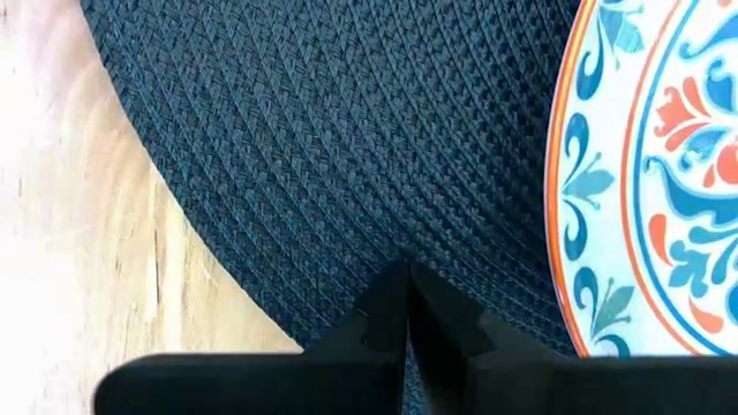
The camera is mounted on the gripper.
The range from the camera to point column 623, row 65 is 3.6 inches.
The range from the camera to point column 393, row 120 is 4.2 inches.
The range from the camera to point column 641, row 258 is 3.9 inches.
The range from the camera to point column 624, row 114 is 3.6 inches.
